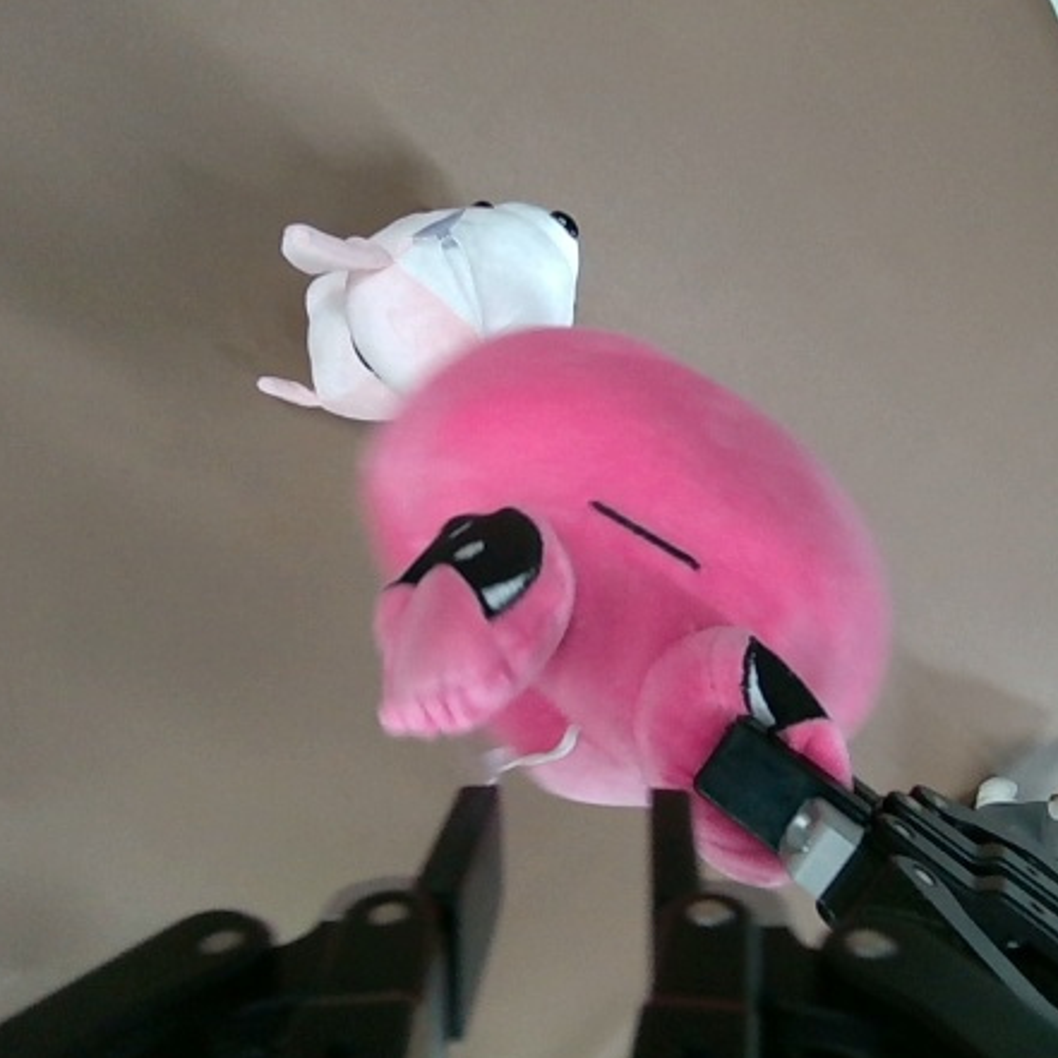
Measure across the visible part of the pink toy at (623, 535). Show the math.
Physical span ≈ 17.5 cm
Edge pixels: (608, 334), (644, 803)
Span in the image = sqrt((644 - 608)^2 + (803 - 334)^2) = 470 px
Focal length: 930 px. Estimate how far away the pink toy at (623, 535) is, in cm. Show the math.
Distance from the camera = focal length * physical span / span in the image = 930 * 17.5 / 470 = 34.6 cm
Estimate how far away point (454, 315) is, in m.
0.393
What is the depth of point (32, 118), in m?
0.448
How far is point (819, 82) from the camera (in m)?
0.585
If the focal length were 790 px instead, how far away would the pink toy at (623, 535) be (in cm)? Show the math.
Distance from the camera = focal length * physical span / span in the image = 790 * 17.5 / 470 = 29.4 cm
